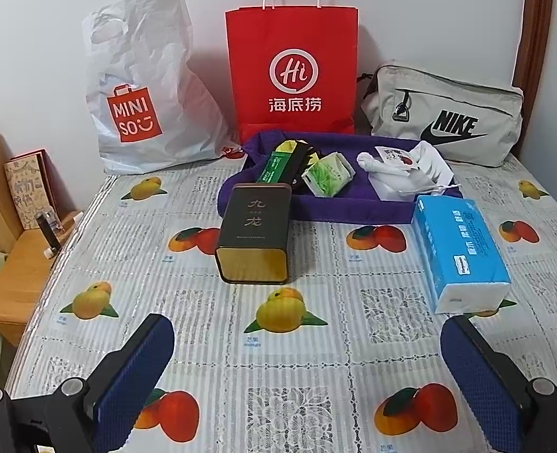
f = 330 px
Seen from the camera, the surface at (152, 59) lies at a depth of 17.1 inches.
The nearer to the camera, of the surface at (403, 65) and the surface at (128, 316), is the surface at (128, 316).
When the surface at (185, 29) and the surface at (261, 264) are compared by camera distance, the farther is the surface at (185, 29).
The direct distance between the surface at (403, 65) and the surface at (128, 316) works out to 24.7 inches.
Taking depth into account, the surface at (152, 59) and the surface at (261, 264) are 14.2 inches apart.
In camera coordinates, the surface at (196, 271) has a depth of 15.9 inches.
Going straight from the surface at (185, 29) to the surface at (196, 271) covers 14.9 inches.
